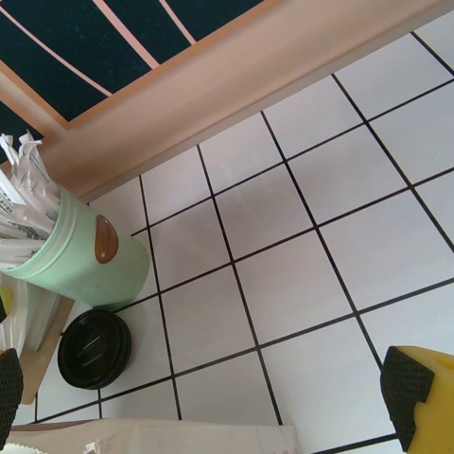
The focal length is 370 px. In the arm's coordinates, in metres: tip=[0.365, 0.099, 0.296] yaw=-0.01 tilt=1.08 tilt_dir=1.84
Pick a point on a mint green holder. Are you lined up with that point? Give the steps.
Mint green holder: at (88, 260)
Going straight down, the gripper lands at: (356, 430)
Offset right in the picture ~ -0.219 m
Offset up in the picture ~ 0.163 m
Picture right, in the arm's axes = (cos(yaw), sin(yaw)) = (cos(-0.01), sin(-0.01)) = (1.000, -0.010)
Picture up, in the arm's axes = (-sin(yaw), cos(yaw)) = (0.010, 1.000)
Move = offset right * picture right + offset up * picture up = -0.219 * (1.000, -0.010) + 0.163 * (0.010, 1.000) = (-0.217, 0.165) m
New position = tip + move = (0.365, 0.099) + (-0.217, 0.165) = (0.148, 0.264) m
Length of the move = sqrt((-0.217)**2 + 0.165**2) = 0.273 m
Lined up (within 0.02 m)? 0.273 >= 0.02, so no
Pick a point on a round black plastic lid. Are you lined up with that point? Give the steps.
Round black plastic lid: at (94, 349)
Going straight down, the gripper lands at: (356, 430)
Offset right in the picture ~ -0.272 m
Offset up in the picture ~ 0.094 m
Picture right, in the arm's axes = (cos(yaw), sin(yaw)) = (cos(-0.01), sin(-0.01)) = (1.000, -0.010)
Picture up, in the arm's axes = (-sin(yaw), cos(yaw)) = (0.010, 1.000)
Move = offset right * picture right + offset up * picture up = -0.272 * (1.000, -0.010) + 0.094 * (0.010, 1.000) = (-0.271, 0.097) m
New position = tip + move = (0.365, 0.099) + (-0.271, 0.097) = (0.094, 0.196) m
Length of the move = sqrt((-0.271)**2 + 0.097**2) = 0.288 m
Lined up (within 0.02 m)? 0.288 >= 0.02, so no
